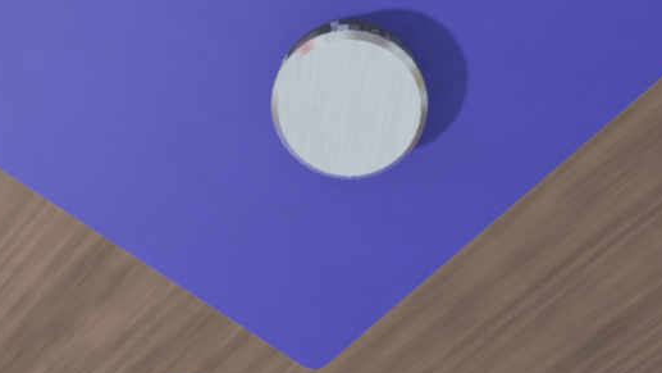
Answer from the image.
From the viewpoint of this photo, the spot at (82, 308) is 42.5 cm away.
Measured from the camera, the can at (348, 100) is 31.0 cm away.
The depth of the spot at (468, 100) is 34.5 cm.
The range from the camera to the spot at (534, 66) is 33.4 cm.
